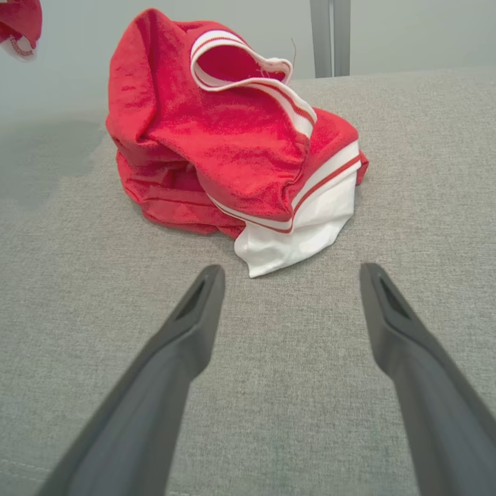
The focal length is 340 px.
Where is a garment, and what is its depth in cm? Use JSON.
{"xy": [241, 160], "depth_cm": 19.9}
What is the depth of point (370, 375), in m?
0.186
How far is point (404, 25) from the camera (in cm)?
64.7
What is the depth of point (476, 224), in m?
0.234
